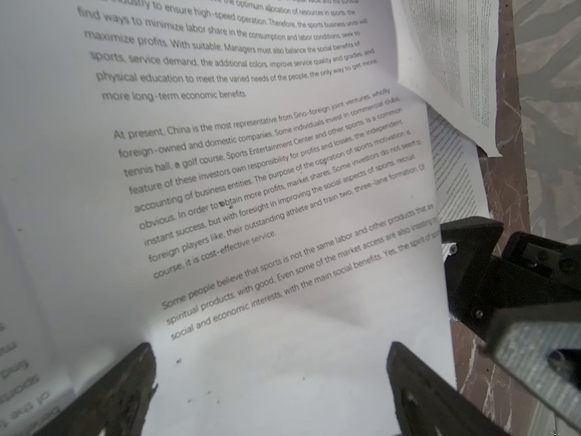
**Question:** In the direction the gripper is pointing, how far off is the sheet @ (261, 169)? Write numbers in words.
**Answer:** Five centimetres

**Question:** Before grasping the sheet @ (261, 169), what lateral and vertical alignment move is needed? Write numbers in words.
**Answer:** Left zero centimetres; up five centimetres

